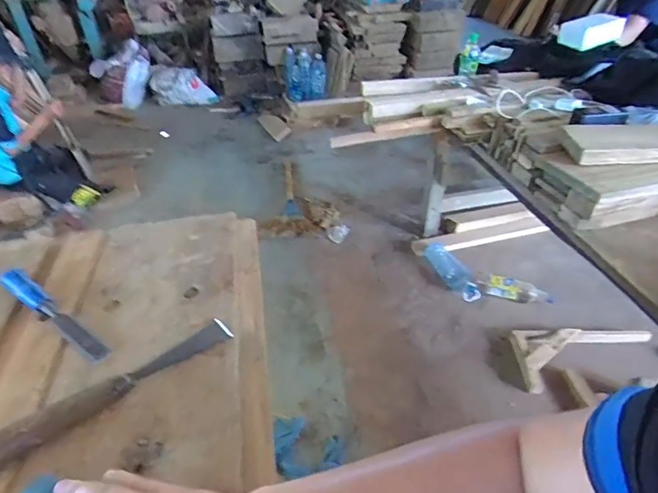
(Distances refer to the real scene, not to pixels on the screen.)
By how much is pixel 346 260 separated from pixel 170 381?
5.020ft

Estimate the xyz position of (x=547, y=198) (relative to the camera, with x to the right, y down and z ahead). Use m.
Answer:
(0.554, -0.121, 1.109)

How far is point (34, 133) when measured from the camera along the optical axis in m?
2.25

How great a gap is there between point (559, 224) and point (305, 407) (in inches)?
35.63

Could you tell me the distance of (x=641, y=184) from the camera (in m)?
0.98

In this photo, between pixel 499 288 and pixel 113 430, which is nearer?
pixel 113 430

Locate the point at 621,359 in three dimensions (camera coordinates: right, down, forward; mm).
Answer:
(1023, 396, 1523)

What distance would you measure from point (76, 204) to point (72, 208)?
33 millimetres

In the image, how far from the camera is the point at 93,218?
2.36m

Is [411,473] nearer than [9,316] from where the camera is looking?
Yes

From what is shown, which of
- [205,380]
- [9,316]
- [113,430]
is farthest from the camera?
[9,316]

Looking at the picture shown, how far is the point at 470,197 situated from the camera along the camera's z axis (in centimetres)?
208.3

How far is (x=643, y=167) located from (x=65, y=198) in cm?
247.1

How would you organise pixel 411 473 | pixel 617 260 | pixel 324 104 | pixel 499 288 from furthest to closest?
pixel 499 288
pixel 324 104
pixel 617 260
pixel 411 473

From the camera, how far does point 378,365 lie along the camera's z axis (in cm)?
156.4

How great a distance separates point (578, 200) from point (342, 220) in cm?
140.1

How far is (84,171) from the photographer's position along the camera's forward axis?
2519 mm

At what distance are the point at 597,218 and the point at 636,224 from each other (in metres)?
0.17

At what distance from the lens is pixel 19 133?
216.9cm

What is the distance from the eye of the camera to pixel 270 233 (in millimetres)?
2178

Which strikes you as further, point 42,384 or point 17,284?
point 17,284

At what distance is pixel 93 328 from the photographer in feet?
1.84

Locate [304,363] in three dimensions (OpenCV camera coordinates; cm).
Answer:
(-8.3, 40.3, 153.0)
